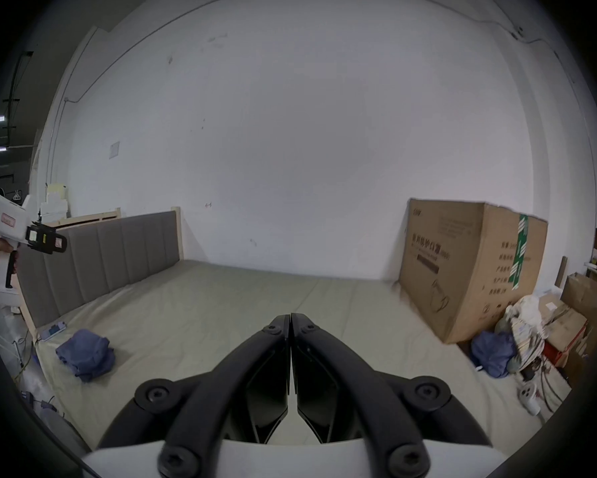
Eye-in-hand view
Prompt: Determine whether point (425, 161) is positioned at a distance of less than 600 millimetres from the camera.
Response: no

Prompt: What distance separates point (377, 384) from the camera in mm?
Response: The camera's distance to point (377, 384) comes out to 47 millimetres.

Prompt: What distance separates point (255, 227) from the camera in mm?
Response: Point (255, 227) sits 1140 millimetres from the camera.

